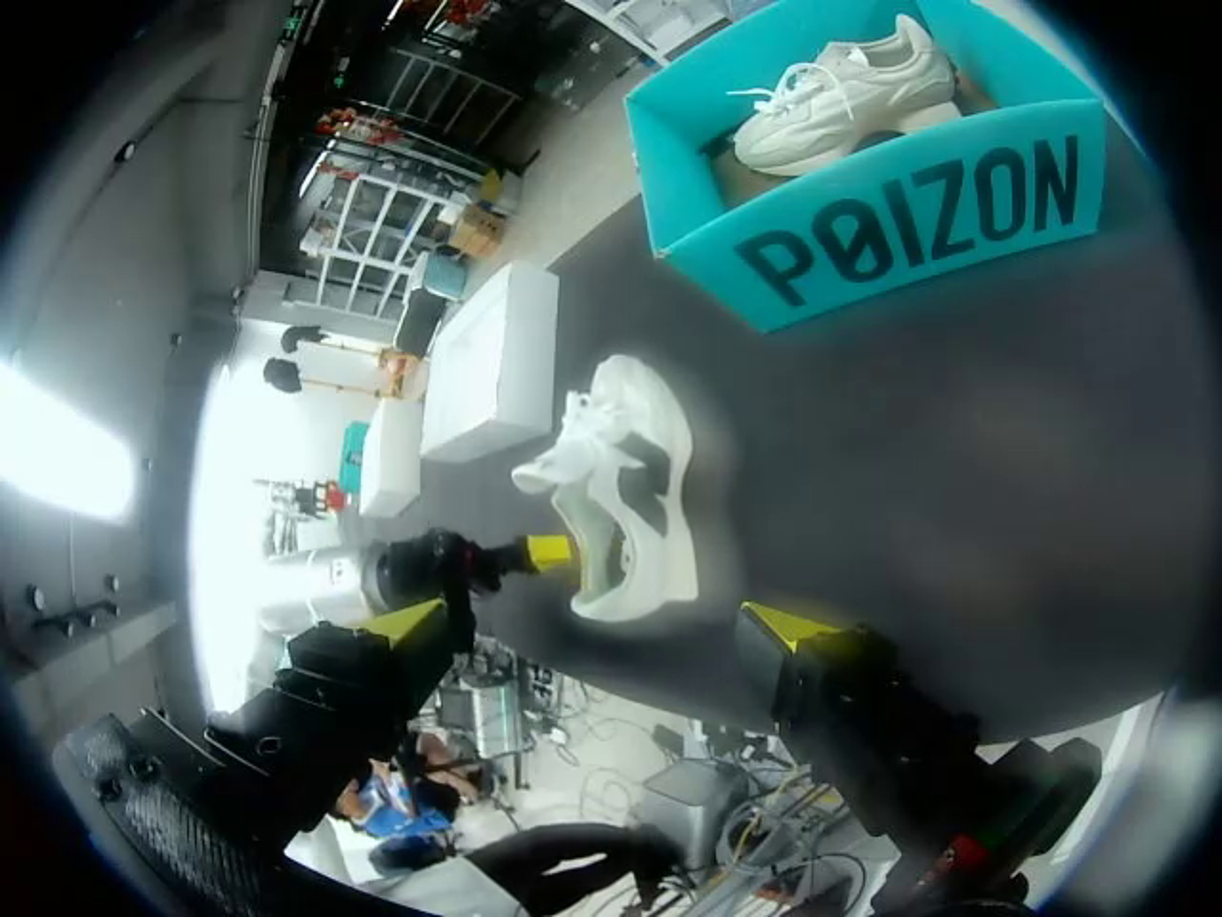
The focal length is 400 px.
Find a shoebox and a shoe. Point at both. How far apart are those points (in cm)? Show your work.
Shoebox: pixel (808, 230), depth ≈ 21.4 cm
Shoe: pixel (613, 469), depth ≈ 37.8 cm
Difference in the image plane ≈ 20.8 cm
Depth difference = 37.8 - 21.4 = 16.4 cm
Distance = √(difference in the image plane² + depth difference²) = √(20.8² + 16.4²) = 26.5 cm
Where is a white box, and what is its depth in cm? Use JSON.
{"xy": [493, 354], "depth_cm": 59.1}
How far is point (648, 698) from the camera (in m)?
0.413
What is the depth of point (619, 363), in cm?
44.3
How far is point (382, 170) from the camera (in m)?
2.172
